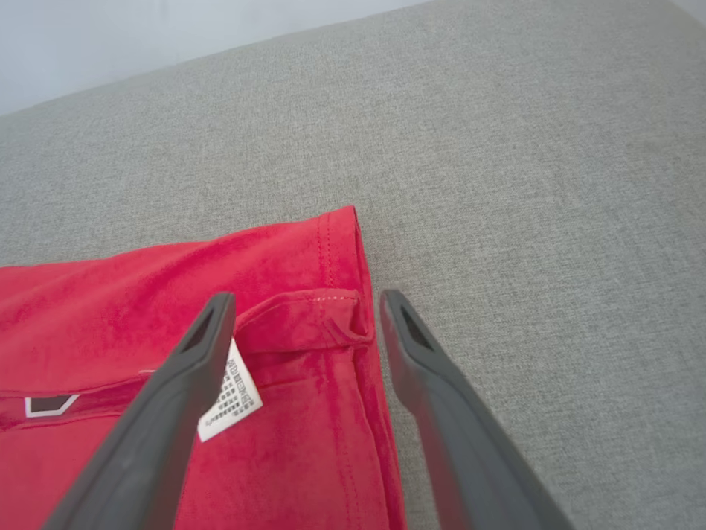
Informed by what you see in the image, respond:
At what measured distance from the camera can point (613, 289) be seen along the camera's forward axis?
0.168m

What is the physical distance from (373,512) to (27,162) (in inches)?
13.72

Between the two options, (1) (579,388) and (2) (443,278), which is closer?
(1) (579,388)

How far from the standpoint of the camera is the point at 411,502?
135mm

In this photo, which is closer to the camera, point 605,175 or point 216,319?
point 216,319

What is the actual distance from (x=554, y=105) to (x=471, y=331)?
16.1 cm

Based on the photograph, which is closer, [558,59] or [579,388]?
[579,388]

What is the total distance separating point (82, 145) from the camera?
0.271 m

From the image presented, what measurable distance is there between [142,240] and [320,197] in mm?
107

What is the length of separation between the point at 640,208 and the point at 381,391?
0.513 feet

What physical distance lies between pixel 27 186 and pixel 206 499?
0.264 metres

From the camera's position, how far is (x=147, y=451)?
0.059 m

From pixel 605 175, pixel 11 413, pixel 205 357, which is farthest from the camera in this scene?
pixel 605 175

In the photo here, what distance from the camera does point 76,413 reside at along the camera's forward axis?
0.156 m

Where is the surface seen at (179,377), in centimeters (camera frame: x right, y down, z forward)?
(-3.8, 2.4, 7.5)

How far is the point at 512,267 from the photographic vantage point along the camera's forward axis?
17.7cm

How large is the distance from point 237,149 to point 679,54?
30.4 cm

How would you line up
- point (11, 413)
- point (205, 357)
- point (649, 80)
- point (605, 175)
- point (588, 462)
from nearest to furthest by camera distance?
point (205, 357), point (588, 462), point (11, 413), point (605, 175), point (649, 80)

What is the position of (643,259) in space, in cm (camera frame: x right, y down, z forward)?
(13.1, -0.2, 17.5)

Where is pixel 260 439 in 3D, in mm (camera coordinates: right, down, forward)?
(-38, 73, 145)

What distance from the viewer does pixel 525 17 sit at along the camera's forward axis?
0.303 metres

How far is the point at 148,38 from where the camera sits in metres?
0.461

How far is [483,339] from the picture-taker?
16.1 cm
